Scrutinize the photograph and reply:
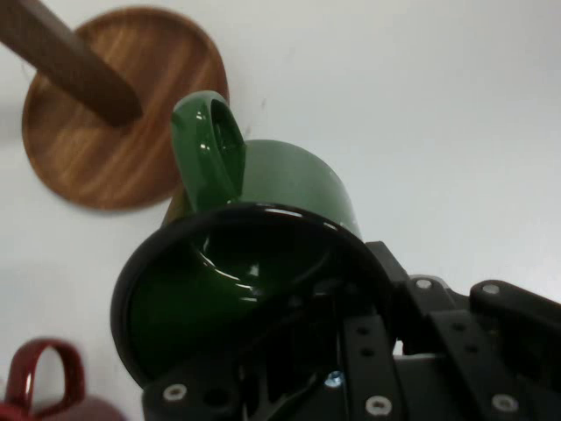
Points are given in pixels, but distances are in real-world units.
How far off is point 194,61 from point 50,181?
12.4cm

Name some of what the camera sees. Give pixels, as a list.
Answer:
- mug (263, 246)

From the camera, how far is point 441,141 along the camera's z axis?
12.63 inches

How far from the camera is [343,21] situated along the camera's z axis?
1.155ft

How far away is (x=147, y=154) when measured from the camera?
0.340 m

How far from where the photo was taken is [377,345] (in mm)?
115

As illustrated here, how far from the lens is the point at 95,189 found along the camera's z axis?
346mm

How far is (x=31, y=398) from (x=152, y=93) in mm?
194

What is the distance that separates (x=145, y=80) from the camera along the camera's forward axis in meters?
0.351

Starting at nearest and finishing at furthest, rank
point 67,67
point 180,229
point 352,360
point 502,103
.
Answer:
point 352,360 < point 180,229 < point 67,67 < point 502,103

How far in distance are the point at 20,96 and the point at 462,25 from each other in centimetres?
30.8

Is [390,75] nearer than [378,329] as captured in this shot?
No

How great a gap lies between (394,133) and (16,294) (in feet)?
0.858

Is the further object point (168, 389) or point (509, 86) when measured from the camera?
point (509, 86)

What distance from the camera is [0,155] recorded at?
37.2 centimetres

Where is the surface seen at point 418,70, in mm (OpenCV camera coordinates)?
(86, -87, 334)

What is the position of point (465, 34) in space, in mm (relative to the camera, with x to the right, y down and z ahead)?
(115, -110, 334)

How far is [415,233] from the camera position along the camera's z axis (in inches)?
12.26
